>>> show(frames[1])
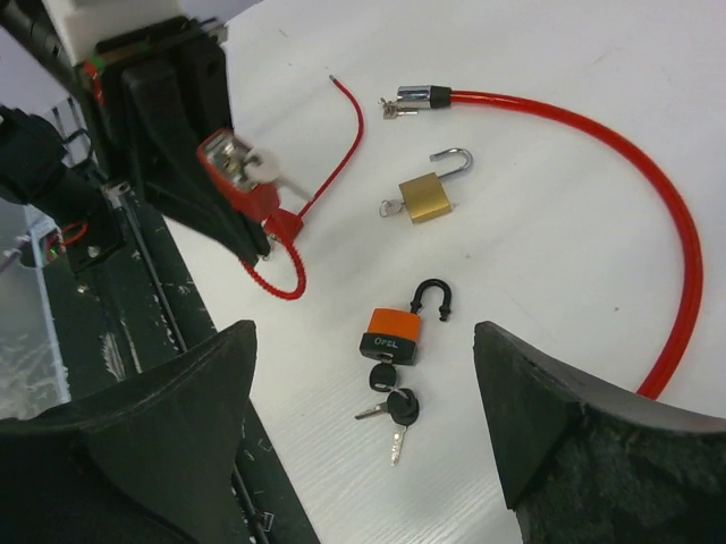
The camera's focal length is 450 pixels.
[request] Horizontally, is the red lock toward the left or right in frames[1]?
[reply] Left
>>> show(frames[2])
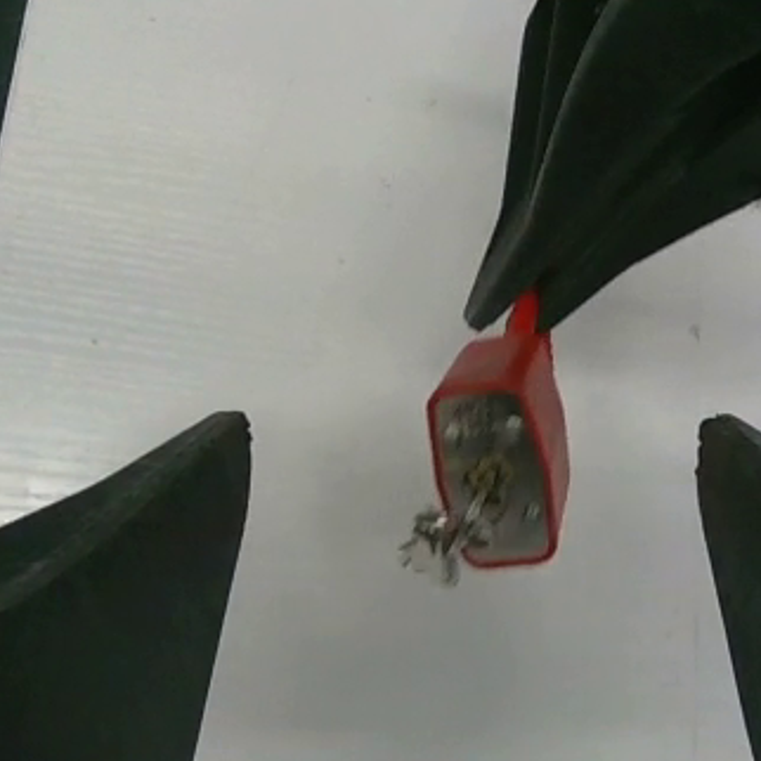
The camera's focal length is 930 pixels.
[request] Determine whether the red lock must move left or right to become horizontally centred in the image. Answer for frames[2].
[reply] Left
